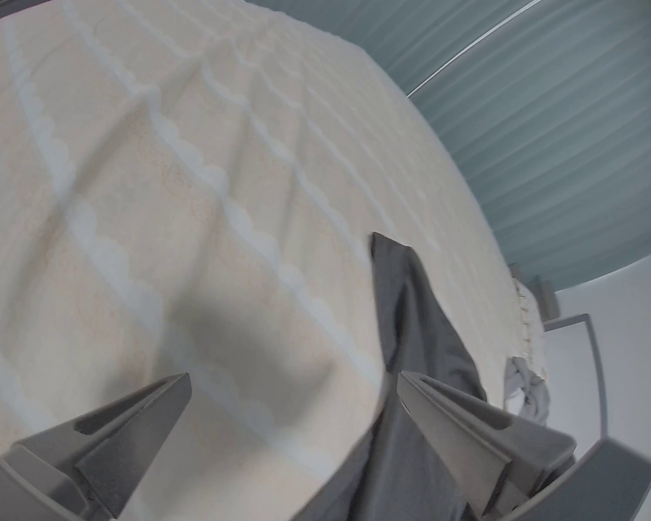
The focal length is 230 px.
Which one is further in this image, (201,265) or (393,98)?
(393,98)

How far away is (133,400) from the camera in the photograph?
0.165 ft

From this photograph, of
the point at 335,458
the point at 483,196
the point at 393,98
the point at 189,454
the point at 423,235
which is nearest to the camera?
the point at 189,454

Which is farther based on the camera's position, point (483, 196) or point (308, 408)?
point (483, 196)

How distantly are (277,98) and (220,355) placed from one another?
23.7cm

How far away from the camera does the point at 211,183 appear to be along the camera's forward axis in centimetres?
12.2

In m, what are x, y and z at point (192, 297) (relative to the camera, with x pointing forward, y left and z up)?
(0.097, 0.064, -0.018)

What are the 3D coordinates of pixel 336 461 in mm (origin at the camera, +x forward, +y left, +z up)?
(117, -12, -131)

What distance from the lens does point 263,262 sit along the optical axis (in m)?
0.13

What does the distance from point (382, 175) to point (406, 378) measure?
0.26m

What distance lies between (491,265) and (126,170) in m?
0.91

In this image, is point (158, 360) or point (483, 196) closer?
point (158, 360)

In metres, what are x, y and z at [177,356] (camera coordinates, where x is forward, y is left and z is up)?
(0.084, 0.066, -0.044)

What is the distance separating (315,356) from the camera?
0.438ft

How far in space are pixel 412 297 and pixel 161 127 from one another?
9.52 inches

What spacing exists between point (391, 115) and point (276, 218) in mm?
486

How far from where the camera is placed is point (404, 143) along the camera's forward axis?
0.43 meters

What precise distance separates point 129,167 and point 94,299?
75 mm

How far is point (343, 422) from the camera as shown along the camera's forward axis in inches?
5.13

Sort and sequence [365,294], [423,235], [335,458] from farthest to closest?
[423,235], [365,294], [335,458]

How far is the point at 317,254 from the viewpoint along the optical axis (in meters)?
0.16

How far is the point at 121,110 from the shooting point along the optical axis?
0.301ft

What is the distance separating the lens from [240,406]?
0.310ft
